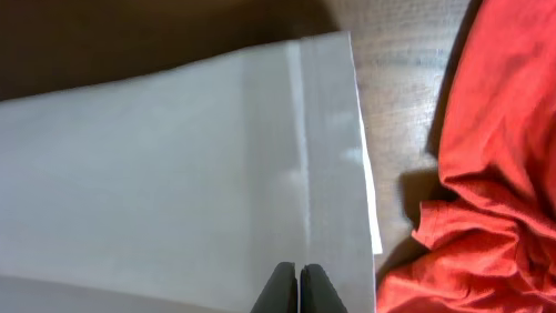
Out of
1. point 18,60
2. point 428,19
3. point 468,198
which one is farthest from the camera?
point 468,198

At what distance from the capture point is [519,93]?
6.37 inches

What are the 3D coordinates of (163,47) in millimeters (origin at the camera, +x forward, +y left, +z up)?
(164, 51, 49)

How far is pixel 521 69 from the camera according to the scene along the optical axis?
0.152 metres

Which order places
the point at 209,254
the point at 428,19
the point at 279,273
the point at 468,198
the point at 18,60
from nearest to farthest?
the point at 279,273 → the point at 428,19 → the point at 18,60 → the point at 468,198 → the point at 209,254

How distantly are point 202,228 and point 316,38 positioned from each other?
124mm

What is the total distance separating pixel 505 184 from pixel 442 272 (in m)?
0.076

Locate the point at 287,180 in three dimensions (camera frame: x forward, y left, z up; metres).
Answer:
(0.187, -0.006, -0.012)

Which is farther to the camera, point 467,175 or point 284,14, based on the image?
point 467,175

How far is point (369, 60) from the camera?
0.164 m

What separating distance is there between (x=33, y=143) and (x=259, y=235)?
0.130 metres

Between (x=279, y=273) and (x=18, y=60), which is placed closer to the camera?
(x=279, y=273)

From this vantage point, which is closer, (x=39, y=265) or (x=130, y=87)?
(x=130, y=87)

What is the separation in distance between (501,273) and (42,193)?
28.4cm

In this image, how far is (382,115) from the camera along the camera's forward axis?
18.3cm

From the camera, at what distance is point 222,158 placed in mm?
192

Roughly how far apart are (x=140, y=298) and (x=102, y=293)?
0.024m

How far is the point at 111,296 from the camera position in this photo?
235 mm

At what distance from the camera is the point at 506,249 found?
0.673 ft

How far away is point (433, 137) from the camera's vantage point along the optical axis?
19.1cm

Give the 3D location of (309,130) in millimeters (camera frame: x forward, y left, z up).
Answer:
(172, -15, 12)

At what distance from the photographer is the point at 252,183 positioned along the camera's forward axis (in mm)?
195

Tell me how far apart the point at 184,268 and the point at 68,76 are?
12.4 cm
